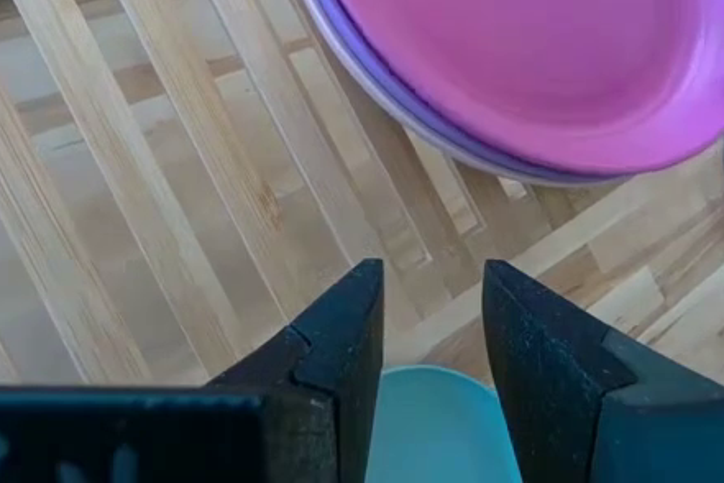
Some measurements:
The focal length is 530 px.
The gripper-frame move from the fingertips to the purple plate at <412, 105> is 0.4 centimetres left, 2.5 centimetres up and 6.4 centimetres forward.
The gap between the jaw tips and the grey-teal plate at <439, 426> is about 27.7 centimetres.
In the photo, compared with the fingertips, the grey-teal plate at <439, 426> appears lower.
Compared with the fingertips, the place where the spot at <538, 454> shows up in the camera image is lower.
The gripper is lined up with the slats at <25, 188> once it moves 11.2 centimetres left and 0.6 centimetres up.
